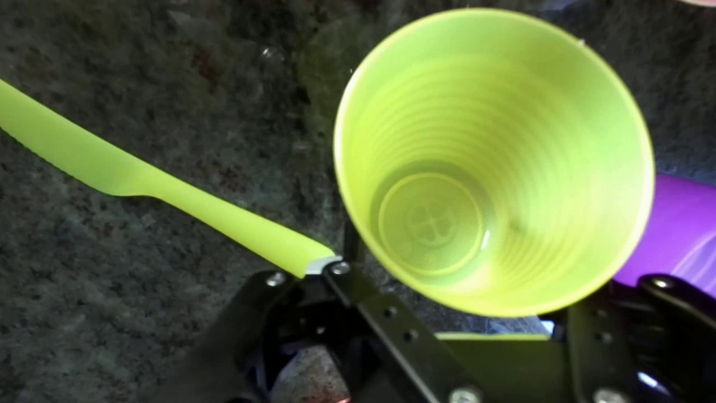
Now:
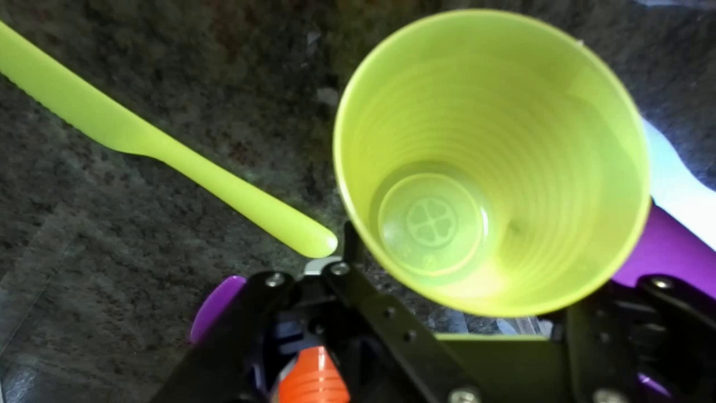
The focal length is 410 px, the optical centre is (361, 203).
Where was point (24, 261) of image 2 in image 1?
[22, 347]
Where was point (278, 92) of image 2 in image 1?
[257, 113]
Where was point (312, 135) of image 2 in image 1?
[294, 150]
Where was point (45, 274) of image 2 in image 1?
[42, 360]
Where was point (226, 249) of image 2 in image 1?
[228, 292]
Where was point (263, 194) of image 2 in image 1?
[257, 218]
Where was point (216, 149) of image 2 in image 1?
[207, 180]
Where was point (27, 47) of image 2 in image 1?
[33, 107]
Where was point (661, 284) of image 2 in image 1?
on the gripper
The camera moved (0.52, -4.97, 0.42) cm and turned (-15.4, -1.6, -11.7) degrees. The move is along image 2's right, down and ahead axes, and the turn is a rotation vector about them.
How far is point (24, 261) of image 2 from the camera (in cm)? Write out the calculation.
In image 1: (22, 347)
Lens distortion: small
Without the rotation = (22, 347) rotated by (15.4, 1.6, 11.7) degrees = (42, 165)
Shift in y = 165 - 261 = -96 px
Pixels from centre = 165 - 203 = -38 px
Depth = (focal length * move down - pixels from centre * move ahead) / shift = (410 * (-4.97) - (-38) * 0.42) / (-96) = (-2037.7 - (-15.96)) / (-96) = -2021.74 / (-96) = 21.1 cm
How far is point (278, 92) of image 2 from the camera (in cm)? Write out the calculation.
In image 1: (257, 113)
Lens distortion: small
Without the rotation = (257, 113) rotated by (15.4, 1.6, 11.7) degrees = (293, -32)
Shift in y = -32 - 92 = -124 px
Pixels from centre = -32 - 203 = -235 px
Depth = (focal length * move down - pixels from centre * move ahead) / shift = (410 * (-4.97) - (-235) * 0.42) / (-124) = (-2037.7 - (-98.7)) / (-124) = -1939 / (-124) = 15.6 cm
